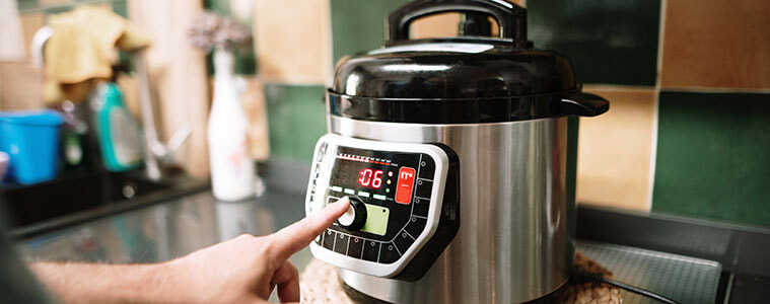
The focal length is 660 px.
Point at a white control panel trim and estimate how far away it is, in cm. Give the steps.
Position in the image: (324, 184)
Opposite edges: (317, 144), (422, 246)
Size in the image = √((422 − 317)² + (246 − 144)²) = 146 px
Real size ≈ 15.4 cm
Depth = focal length × real size / size in the image = 660 × 15.4 / 146 = 69.6 cm
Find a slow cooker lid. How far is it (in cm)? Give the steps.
Position in the image: (453, 70)
Opposite edges: (336, 72), (571, 68)
Size in the image = √((571 − 336)² + (72 − 68)²) = 235 px
Real size ≈ 24.5 cm
Depth = focal length × real size / size in the image = 660 × 24.5 / 235 = 68.8 cm
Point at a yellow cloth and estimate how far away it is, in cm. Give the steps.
Position in the image: (84, 49)
Opposite edges: (44, 87), (122, 17)
Size in the image = √((122 − 44)² + (87 − 17)²) = 105 px
Real size ≈ 21.9 cm
Depth = focal length × real size / size in the image = 660 × 21.9 / 105 = 137.7 cm
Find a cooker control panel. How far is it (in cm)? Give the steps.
Position in the image: (385, 204)
Opposite edges: (311, 177), (456, 230)
Size in the image = √((456 − 311)² + (230 − 177)²) = 154 px
Real size ≈ 15.9 cm
Depth = focal length × real size / size in the image = 660 × 15.9 / 154 = 68.1 cm
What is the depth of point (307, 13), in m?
1.28
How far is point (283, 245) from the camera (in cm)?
65.6
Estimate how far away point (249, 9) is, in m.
1.36
